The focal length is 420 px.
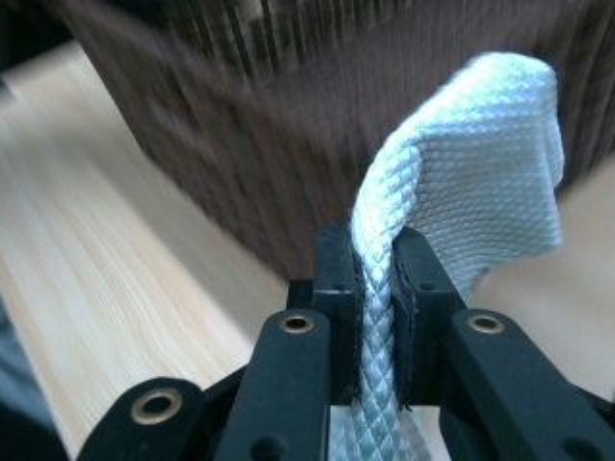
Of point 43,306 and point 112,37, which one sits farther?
point 43,306

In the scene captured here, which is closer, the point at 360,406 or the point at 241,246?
the point at 360,406

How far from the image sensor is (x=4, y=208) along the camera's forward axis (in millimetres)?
326

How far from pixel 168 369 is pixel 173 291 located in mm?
47

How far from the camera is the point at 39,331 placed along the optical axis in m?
0.243

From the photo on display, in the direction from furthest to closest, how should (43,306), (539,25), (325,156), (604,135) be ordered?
(43,306) > (604,135) > (539,25) > (325,156)

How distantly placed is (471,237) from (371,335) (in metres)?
0.068

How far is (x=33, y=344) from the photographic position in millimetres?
237

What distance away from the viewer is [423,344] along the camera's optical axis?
7.4cm

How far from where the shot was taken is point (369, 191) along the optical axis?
9.4 centimetres

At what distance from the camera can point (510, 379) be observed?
55 mm

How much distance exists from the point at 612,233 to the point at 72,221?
0.337 metres

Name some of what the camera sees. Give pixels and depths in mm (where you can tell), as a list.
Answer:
- cloth (481,164): 106 mm
- basket wall (289,106)

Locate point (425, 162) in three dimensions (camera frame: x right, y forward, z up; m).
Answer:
(0.028, 0.097, 0.016)

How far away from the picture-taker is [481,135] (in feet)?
0.321

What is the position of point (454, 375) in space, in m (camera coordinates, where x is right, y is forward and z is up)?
(0.025, 0.069, -0.024)

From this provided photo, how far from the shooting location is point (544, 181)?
4.70 inches

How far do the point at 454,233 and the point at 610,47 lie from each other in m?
0.122
